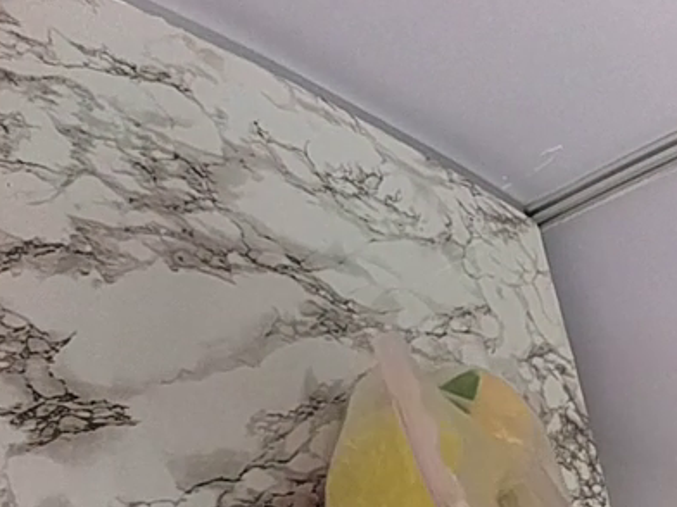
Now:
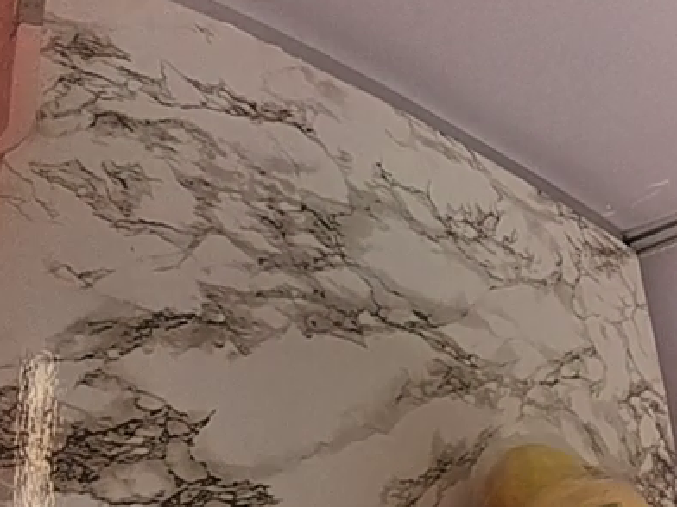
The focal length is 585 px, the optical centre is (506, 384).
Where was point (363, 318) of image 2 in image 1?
[232, 257]
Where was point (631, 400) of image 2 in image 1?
[533, 361]
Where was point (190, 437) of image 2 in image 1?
[50, 354]
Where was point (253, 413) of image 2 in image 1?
[114, 336]
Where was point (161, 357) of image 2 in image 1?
[27, 280]
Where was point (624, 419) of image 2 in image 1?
[525, 378]
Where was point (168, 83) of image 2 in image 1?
[54, 46]
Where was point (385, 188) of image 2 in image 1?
[261, 144]
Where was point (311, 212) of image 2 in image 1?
[184, 161]
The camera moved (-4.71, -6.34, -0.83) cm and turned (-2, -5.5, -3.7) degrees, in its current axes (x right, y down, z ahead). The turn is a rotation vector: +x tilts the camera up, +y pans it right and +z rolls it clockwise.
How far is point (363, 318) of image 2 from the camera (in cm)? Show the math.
Same point in image 1: (232, 257)
Lens distortion: too large to triangulate
Estimated depth ≈ 37.3 cm
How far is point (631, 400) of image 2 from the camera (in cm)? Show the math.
Same point in image 1: (533, 361)
Lens distortion: small
With the camera's turn undone = (533, 361) rotated by (2, 5.5, 3.7) degrees = (592, 344)
Disparity in y = 344 - 400 = -56 px
Pixels from centre = 344 - 384 = -40 px
Depth = (focal length × move down - pixels from centre × move ahead) / disparity = (585 × (-6.34) - (-40) × (-0.83)) / (-56) = (-3708.9 - 33.2) / (-56) = -3742.1 / (-56) = 66.8 cm
